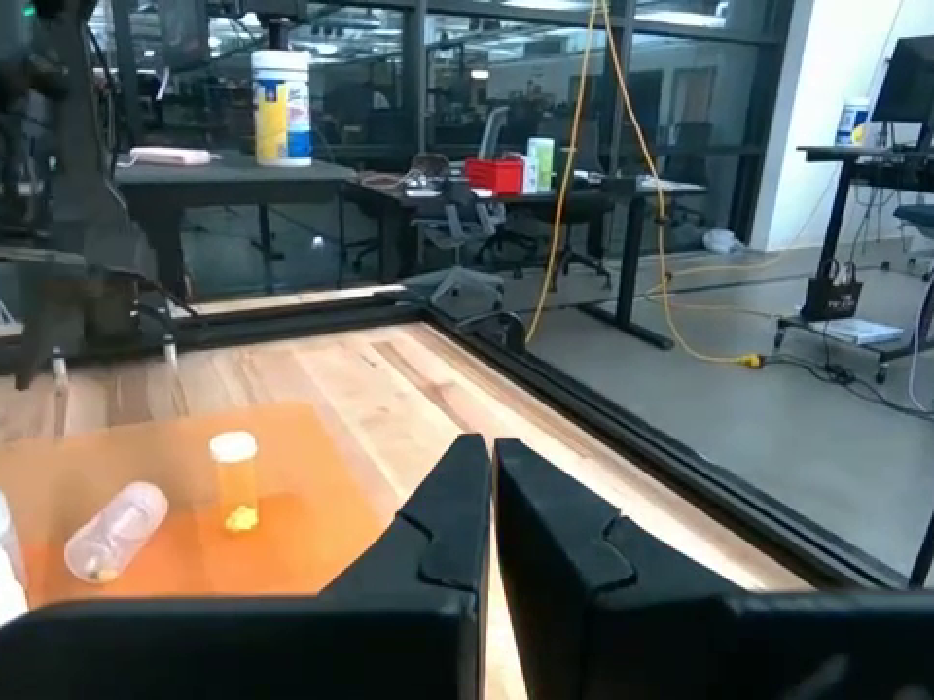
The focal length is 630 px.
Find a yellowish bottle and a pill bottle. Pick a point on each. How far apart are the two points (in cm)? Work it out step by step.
Yellowish bottle: at (234, 446), depth ≈ 39.5 cm
Pill bottle: at (107, 541), depth ≈ 35.9 cm
Difference across the image ≈ 7.9 cm
Depth difference = 39.5 - 35.9 = 3.6 cm
Straight-line distance = √(difference across the image² + depth difference²) = √(7.9² + 3.6²) = 8.7 cm
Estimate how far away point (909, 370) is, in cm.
301.5
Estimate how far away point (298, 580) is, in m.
0.369
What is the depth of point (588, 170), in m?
3.730
